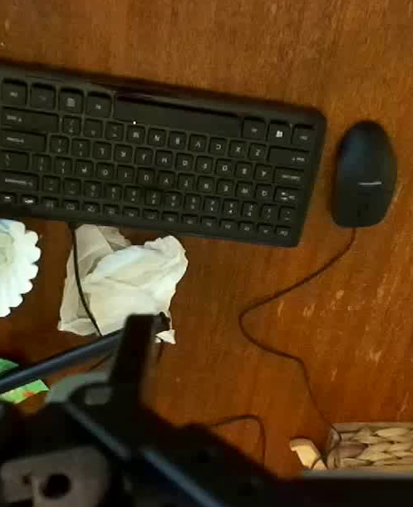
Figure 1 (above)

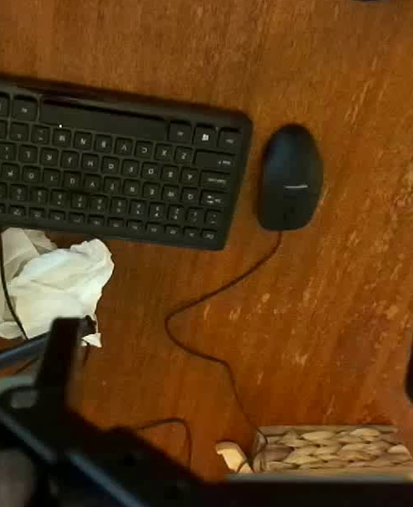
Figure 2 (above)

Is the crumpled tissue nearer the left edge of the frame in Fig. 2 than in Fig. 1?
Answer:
yes
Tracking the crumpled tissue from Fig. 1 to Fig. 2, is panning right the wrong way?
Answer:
yes
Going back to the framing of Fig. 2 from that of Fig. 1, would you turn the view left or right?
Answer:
right
